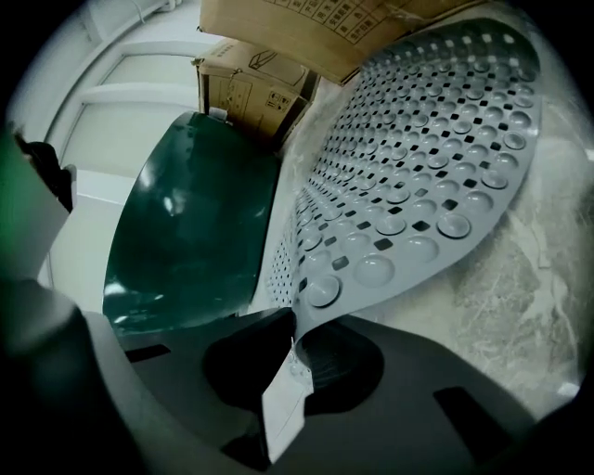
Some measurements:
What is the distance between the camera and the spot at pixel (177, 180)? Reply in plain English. Depth: 14.8 inches.
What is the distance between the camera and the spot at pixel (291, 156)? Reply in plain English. Depth: 20.7 inches.
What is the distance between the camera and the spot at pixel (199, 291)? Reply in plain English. Depth: 16.6 inches.
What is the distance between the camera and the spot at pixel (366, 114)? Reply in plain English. Depth: 7.3 inches.
